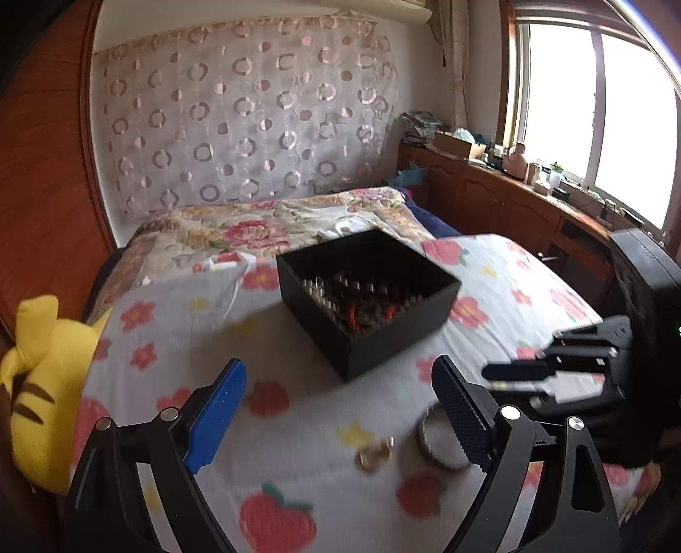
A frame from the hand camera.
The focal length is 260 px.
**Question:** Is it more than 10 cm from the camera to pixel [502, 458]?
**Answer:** no

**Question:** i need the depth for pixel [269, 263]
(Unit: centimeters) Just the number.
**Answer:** 33.7

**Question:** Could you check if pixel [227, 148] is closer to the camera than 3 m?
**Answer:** yes

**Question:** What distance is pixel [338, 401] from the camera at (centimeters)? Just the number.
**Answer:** 18.9

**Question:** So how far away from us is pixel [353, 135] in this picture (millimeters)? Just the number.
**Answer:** 1818

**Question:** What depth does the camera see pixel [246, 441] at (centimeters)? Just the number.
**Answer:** 15.7

